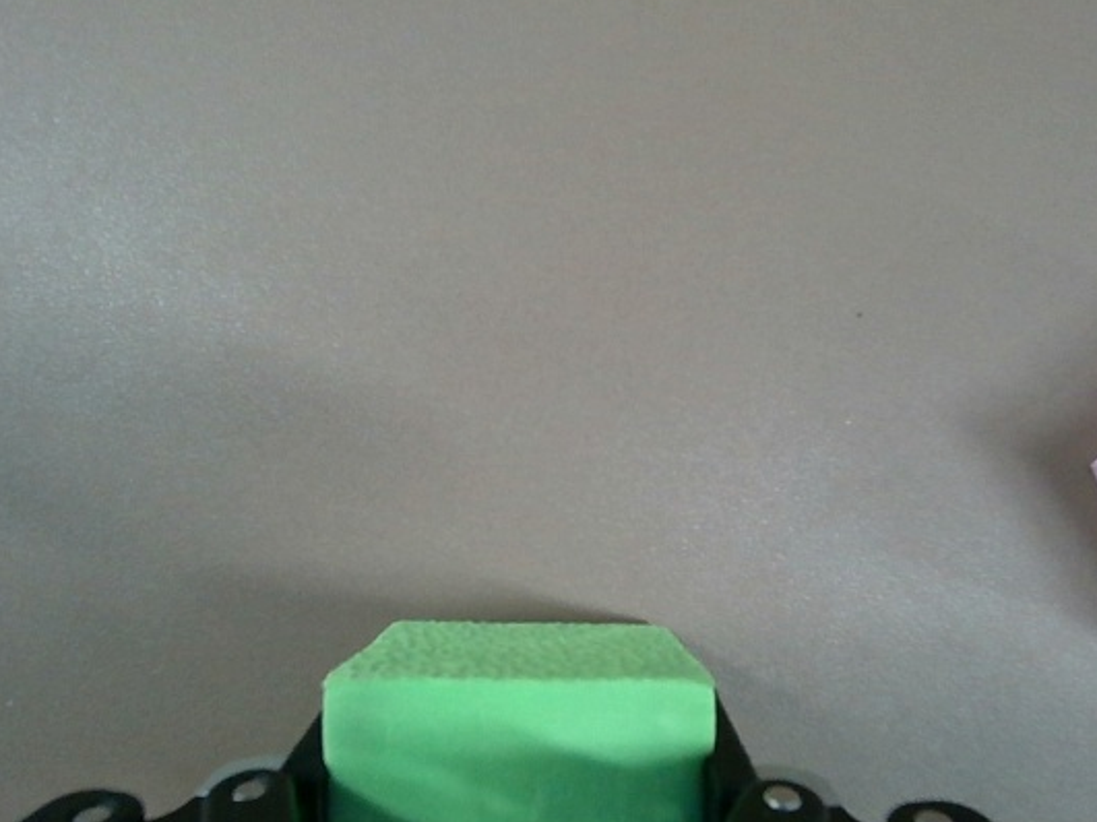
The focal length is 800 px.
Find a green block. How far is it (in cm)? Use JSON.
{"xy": [517, 761], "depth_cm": 11.8}
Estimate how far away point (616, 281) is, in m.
0.188
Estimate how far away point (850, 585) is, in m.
0.190
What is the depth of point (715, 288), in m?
0.191
